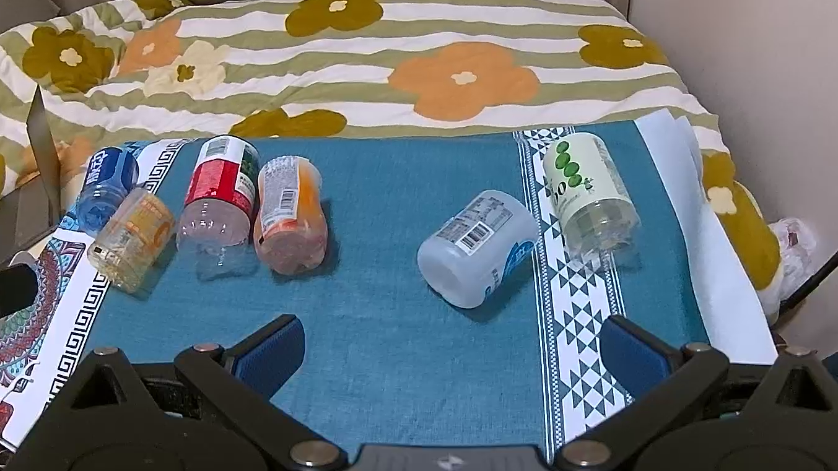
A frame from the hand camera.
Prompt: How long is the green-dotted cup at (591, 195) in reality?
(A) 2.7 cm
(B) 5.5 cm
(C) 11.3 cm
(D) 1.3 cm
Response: C

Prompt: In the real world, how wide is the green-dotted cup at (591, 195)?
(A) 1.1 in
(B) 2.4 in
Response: B

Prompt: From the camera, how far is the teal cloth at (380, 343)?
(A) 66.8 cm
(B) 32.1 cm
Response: B

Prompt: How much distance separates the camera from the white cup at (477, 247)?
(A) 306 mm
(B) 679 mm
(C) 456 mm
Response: A

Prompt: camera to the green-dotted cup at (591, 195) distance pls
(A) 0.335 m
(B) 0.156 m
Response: A

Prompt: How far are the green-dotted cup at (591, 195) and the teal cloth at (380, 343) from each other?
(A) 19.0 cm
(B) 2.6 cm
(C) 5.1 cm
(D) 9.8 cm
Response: A

